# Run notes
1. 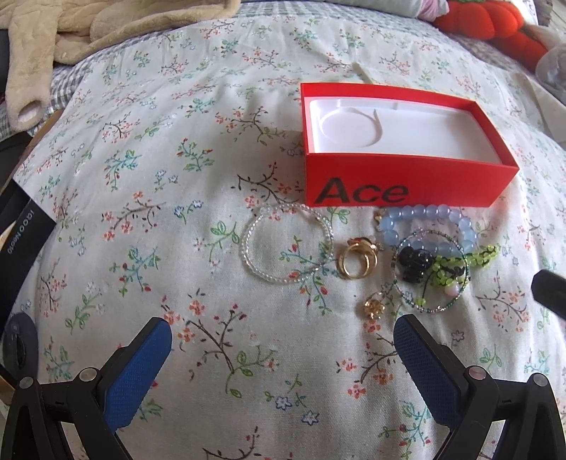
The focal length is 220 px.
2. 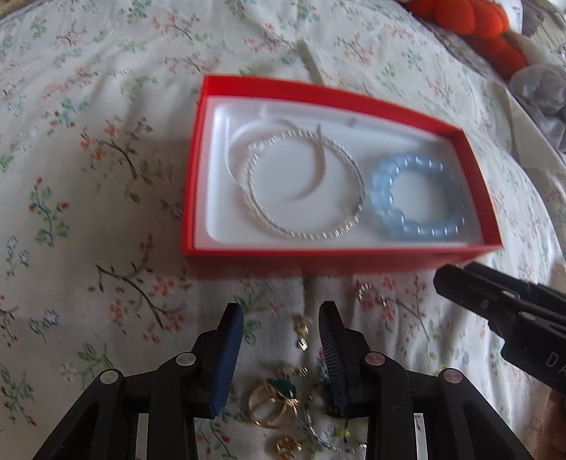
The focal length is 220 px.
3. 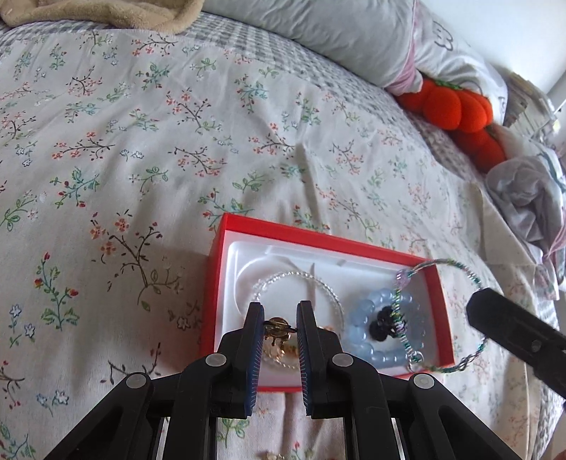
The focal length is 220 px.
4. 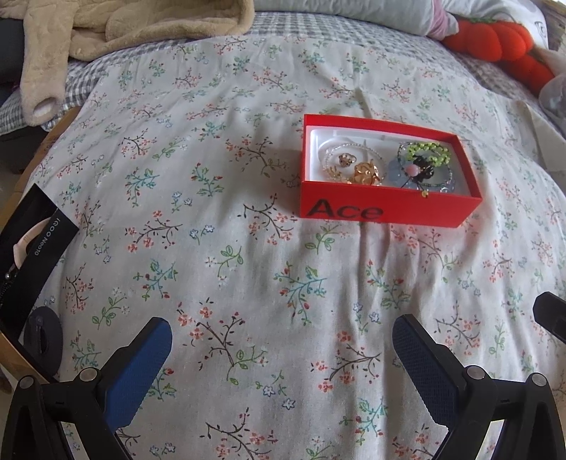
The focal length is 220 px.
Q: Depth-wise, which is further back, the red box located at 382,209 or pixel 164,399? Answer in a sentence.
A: The red box located at 382,209 is more distant.
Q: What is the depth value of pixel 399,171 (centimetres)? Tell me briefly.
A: Estimated at 23.9 centimeters.
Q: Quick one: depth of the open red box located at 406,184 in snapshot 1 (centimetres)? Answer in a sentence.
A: It's about 17.9 centimeters away.
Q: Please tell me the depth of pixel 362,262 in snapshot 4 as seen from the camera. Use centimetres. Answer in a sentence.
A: The camera is 23.8 centimeters from pixel 362,262 in snapshot 4.
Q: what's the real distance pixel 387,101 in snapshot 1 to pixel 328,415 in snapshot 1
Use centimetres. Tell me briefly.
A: Looks like 26.7 centimeters.
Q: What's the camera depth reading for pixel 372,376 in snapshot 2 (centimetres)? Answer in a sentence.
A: The depth is 6.9 centimeters.
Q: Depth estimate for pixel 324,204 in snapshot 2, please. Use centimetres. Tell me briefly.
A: 12.9 centimeters, roughly.
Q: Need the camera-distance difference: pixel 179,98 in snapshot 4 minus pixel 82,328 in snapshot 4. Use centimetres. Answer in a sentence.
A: Pixel 179,98 in snapshot 4 sits 18.2 centimeters further back.
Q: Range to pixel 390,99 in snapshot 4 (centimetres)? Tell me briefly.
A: Roughly 37.7 centimeters from the viewpoint.
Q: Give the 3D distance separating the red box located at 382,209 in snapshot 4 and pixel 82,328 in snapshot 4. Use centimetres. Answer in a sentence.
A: I'd say 32.8 centimeters.
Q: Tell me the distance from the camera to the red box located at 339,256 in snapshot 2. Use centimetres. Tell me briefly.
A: Looks like 10.7 centimeters.
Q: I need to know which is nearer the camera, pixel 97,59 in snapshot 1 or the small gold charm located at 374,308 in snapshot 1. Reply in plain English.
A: Looks like the small gold charm located at 374,308 in snapshot 1.
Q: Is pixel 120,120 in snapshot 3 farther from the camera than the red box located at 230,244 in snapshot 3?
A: Yes.
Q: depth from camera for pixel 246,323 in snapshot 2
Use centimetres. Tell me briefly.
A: About 13.6 centimeters.
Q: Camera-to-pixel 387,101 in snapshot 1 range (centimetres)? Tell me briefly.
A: About 21.3 centimeters from the camera.
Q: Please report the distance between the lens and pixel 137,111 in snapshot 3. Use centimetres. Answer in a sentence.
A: The camera is 24.0 centimeters from pixel 137,111 in snapshot 3.
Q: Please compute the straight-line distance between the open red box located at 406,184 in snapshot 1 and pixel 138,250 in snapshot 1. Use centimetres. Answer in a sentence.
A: I'd say 21.6 centimeters.
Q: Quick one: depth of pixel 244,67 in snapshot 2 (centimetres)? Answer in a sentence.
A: It's 20.6 centimeters away.
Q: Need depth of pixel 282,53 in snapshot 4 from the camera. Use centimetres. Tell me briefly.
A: Roughly 39.0 centimeters from the viewpoint.
